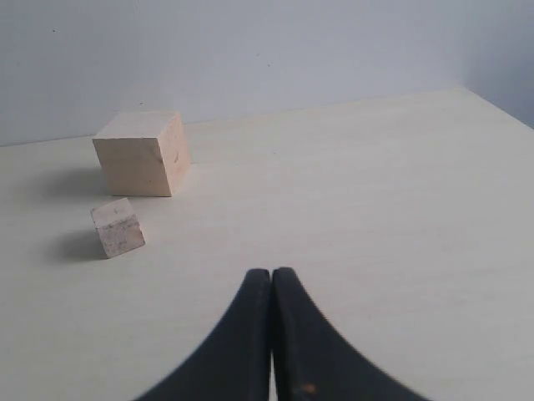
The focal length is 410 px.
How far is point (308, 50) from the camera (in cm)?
63.4
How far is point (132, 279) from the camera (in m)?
0.381
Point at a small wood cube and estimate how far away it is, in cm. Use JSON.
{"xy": [118, 227], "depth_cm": 39.1}
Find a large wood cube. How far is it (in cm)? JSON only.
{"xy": [142, 154], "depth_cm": 45.6}
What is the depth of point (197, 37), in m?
0.602
